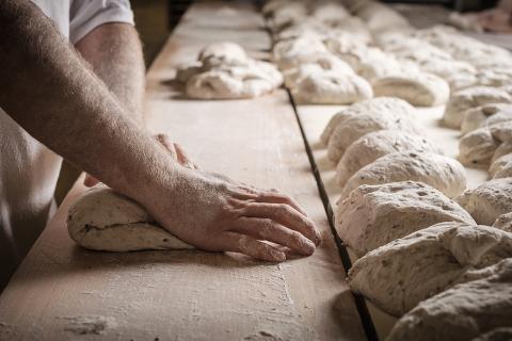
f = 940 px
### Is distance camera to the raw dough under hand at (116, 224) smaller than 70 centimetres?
Nope.

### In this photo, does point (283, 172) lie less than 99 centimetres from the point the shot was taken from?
Nope.

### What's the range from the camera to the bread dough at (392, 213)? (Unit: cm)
104.8 centimetres.

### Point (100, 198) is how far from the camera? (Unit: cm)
110.0 centimetres.

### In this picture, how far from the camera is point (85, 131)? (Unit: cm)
102.9 centimetres.

